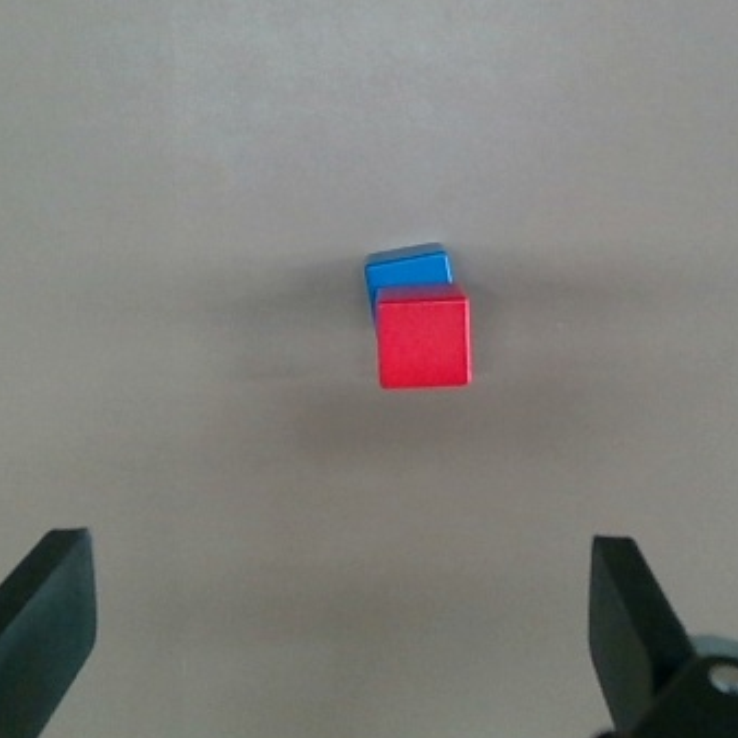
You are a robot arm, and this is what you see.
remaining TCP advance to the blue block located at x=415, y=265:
33.9 cm
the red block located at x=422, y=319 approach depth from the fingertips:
28.9 cm
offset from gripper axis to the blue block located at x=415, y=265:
right 2.0 cm, up 0.9 cm
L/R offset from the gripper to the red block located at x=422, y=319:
right 2.3 cm
